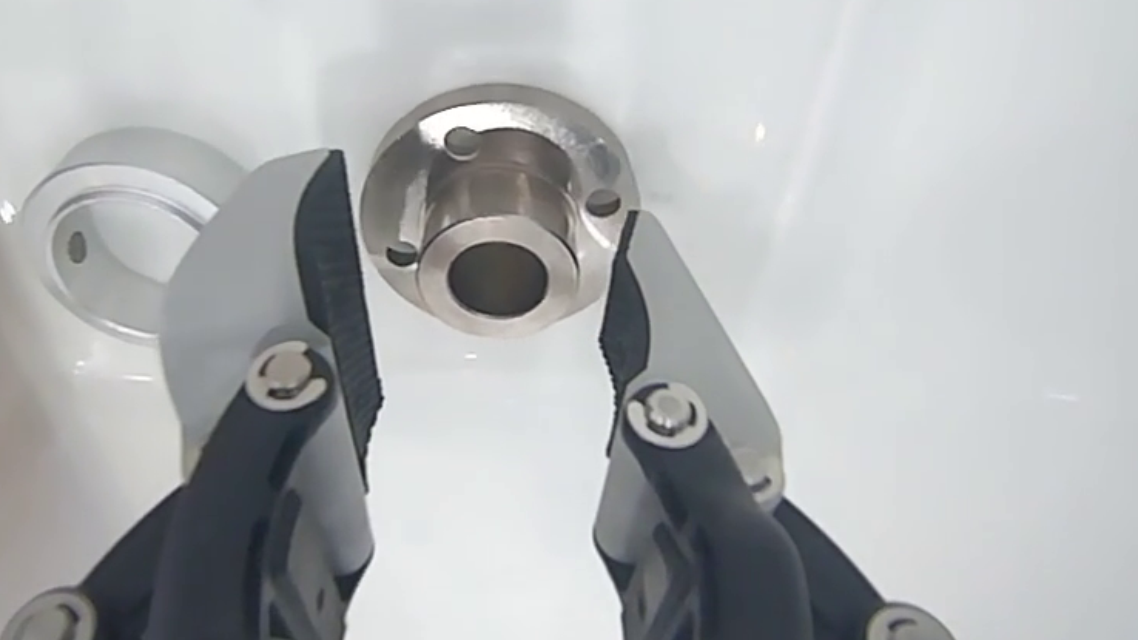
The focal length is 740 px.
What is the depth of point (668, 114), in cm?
14.0
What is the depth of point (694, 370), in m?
0.097
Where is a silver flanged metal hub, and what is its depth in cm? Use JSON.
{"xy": [505, 178], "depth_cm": 12.9}
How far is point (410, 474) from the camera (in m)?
0.204
